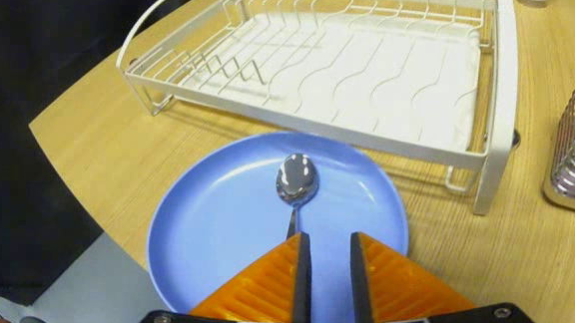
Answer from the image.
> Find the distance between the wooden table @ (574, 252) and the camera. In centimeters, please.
15.5
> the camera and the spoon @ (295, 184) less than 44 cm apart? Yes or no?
Yes
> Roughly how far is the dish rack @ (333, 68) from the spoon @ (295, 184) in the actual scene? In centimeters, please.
18.5
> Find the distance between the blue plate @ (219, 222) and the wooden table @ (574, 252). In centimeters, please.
27.1
